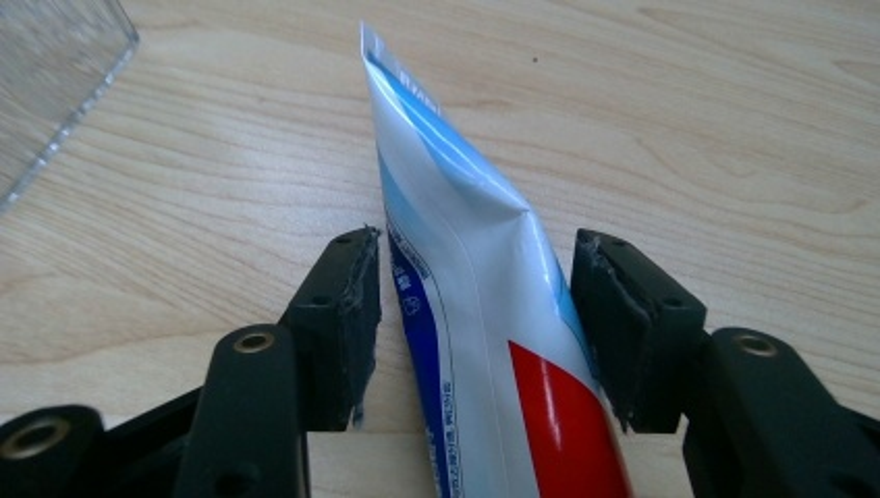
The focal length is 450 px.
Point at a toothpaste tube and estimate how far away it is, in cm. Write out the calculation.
Location: (521, 438)
Endpoints: (394, 280), (551, 248)
Apparent size = √((551 - 394)² + (280 - 248)²) = 160 px
Actual size ≈ 3.2 cm
Depth = focal length · actual size / apparent size = 450 · 3.2 / 160 = 9.0 cm
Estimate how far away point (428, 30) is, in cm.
16.4
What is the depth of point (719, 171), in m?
0.149
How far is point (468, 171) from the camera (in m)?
0.078
